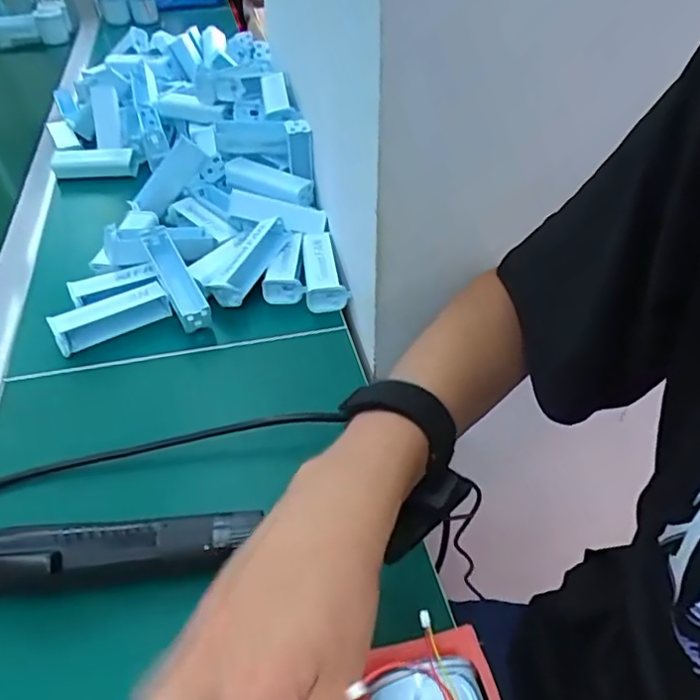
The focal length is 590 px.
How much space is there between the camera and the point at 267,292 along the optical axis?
1.906 feet

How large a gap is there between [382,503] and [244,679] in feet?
0.289

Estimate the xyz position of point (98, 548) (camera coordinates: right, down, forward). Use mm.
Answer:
(-150, 119, 354)

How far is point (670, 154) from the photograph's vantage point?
242mm

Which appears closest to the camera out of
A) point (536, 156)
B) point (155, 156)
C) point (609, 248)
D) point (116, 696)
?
point (609, 248)

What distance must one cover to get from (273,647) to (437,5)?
1.193 feet

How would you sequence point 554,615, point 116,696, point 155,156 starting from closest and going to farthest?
point 116,696 < point 554,615 < point 155,156

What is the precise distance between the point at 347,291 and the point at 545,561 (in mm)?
454

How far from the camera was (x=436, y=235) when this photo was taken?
1.568 ft

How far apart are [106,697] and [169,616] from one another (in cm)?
4.9

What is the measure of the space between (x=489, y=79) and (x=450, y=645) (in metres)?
0.381

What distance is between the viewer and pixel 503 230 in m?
0.519

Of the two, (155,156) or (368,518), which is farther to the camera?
(155,156)

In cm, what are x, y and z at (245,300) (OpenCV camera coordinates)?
(-10.1, -4.8, 57.4)

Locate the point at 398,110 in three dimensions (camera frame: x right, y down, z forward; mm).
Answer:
(31, -155, 384)

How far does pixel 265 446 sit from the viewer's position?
457mm

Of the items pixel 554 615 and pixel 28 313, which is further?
pixel 28 313

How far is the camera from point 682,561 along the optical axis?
0.287 meters

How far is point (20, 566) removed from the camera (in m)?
0.342

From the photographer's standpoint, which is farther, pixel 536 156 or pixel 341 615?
pixel 536 156

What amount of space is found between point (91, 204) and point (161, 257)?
0.338m

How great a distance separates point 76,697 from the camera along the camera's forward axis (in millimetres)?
320

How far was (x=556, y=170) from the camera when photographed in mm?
518
